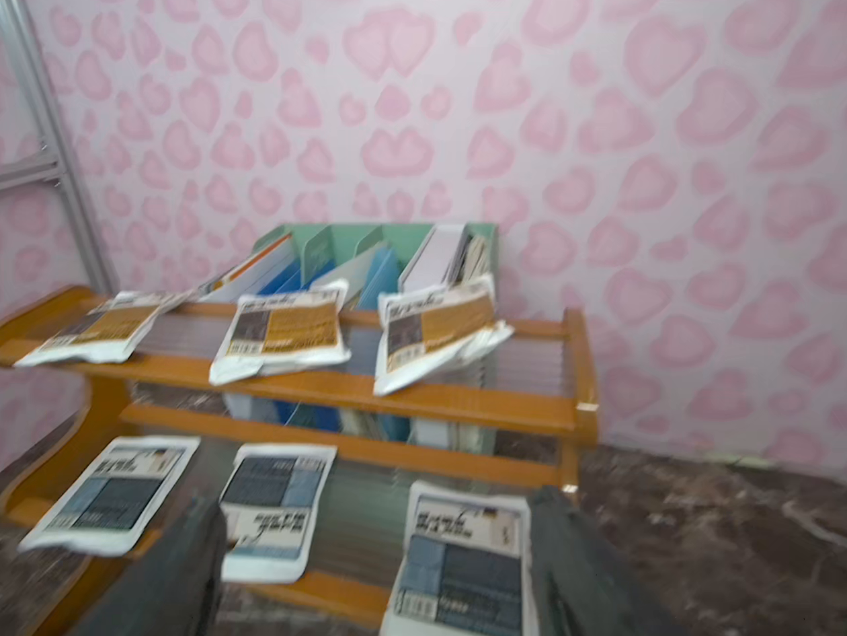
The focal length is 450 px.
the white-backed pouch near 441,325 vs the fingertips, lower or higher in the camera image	higher
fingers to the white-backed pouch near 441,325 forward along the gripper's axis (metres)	0.195
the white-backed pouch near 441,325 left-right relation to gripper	right
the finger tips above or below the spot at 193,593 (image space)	above
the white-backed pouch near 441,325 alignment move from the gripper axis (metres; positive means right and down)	(0.043, 0.090)
